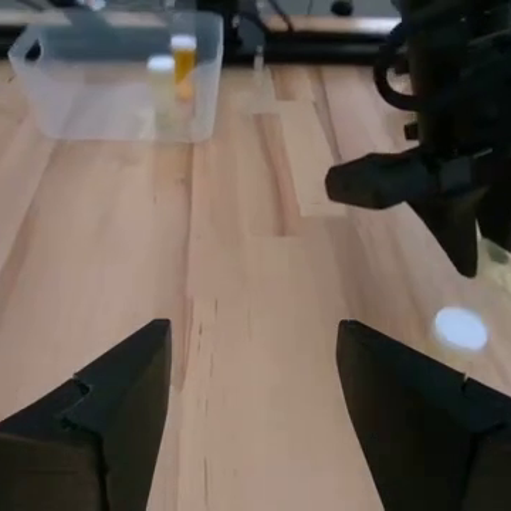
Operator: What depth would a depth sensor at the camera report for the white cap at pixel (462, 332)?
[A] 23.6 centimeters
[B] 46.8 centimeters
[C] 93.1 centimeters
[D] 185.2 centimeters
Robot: [A]
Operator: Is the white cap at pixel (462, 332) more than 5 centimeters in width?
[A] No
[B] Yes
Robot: [A]
